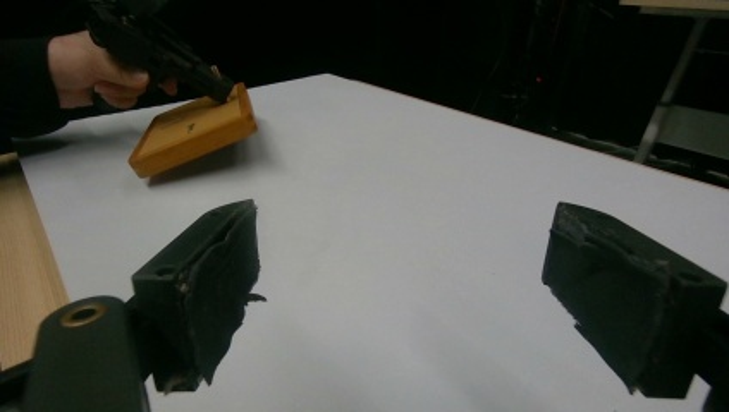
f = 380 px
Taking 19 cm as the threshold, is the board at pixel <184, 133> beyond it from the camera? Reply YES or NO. YES
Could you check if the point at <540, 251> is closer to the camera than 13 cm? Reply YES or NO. NO
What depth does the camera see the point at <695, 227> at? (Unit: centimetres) 31.5
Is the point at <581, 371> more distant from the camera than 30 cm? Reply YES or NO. NO
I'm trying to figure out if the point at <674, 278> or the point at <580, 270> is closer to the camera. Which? point at <674, 278>
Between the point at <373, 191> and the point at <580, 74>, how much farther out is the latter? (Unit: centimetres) 125.3
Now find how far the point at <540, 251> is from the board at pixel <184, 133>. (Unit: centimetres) 34.2
